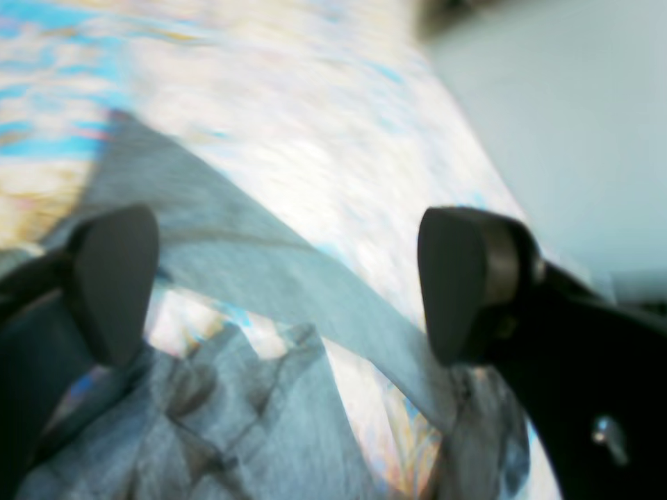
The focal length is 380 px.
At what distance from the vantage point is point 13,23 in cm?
21.3

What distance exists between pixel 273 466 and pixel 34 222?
225mm

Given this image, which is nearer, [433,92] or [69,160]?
[69,160]

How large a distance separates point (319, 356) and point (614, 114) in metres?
0.583

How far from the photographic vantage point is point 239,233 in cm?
30.5

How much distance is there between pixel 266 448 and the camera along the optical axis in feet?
0.876

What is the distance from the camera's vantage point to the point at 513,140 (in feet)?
2.242

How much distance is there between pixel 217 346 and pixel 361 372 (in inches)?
6.27

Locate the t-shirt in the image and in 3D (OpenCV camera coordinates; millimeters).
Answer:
(237, 263), at (-77, 11, 297)

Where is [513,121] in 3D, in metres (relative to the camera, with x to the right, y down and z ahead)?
(0.295, -0.213, 0.653)

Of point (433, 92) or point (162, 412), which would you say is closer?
point (162, 412)

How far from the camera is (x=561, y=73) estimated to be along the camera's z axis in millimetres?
573

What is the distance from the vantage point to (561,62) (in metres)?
0.560

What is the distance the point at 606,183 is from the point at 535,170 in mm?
115

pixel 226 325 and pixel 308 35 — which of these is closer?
pixel 226 325

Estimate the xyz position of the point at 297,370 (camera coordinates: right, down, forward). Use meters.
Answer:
(-0.031, 0.099, 0.308)

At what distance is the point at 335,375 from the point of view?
34.1cm

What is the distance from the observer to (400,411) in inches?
15.71
